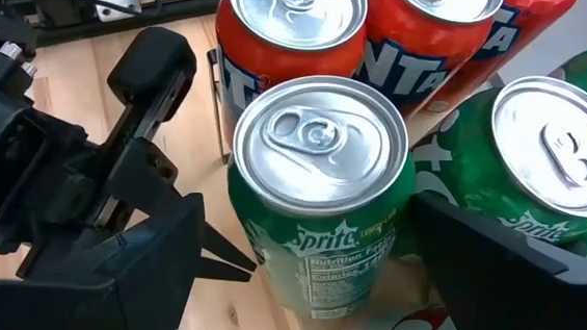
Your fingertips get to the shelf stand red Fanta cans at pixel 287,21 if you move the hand 10 millimetres left, 58 millimetres up and 40 millimetres forward.
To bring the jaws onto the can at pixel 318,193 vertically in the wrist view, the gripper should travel 14 millimetres up.
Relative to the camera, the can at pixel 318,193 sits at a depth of 91 millimetres.
